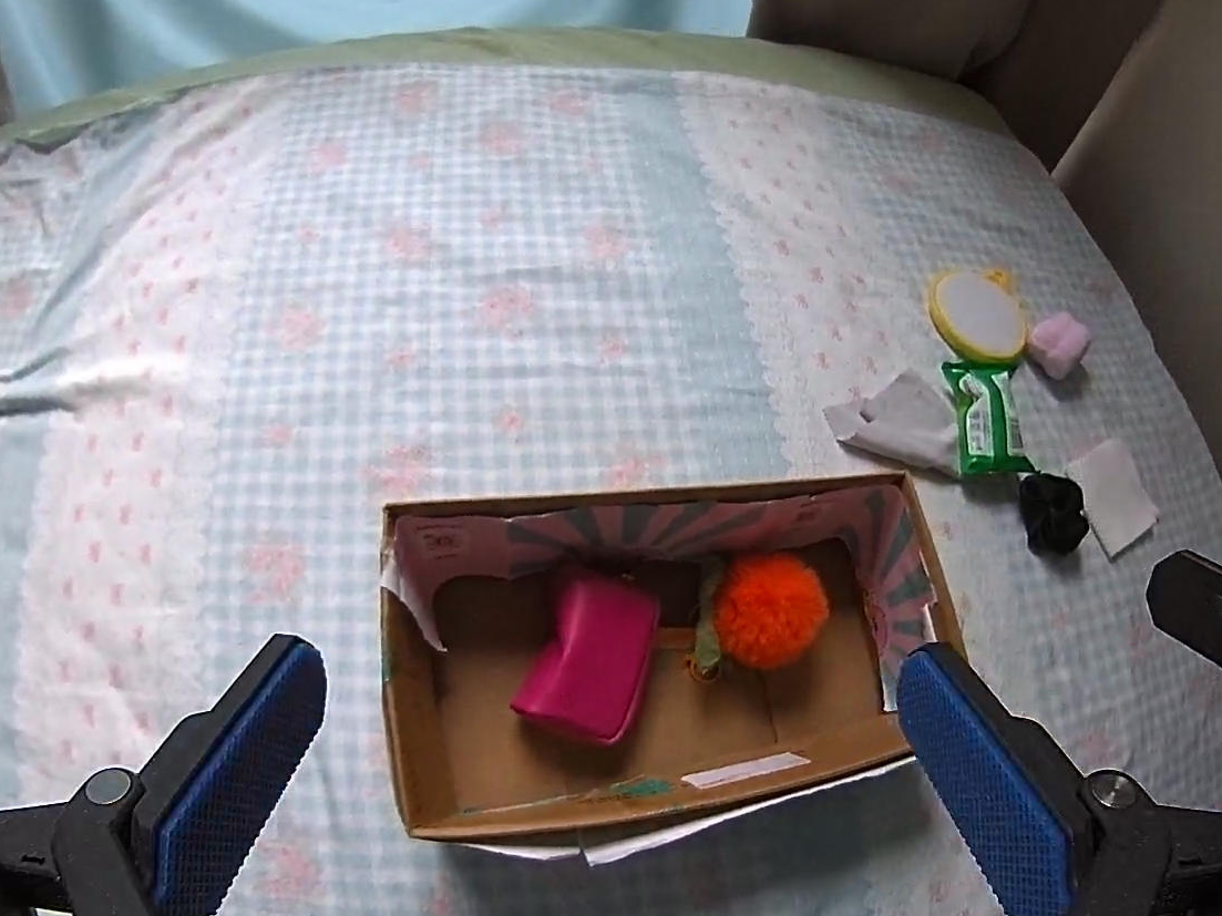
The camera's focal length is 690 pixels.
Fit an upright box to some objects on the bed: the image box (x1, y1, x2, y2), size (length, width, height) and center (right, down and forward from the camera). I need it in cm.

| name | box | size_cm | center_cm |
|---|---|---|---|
| black crumpled plastic | [1018, 473, 1089, 556] | [7.1, 5.2, 3.3] | [37.3, 4.8, 49.3] |

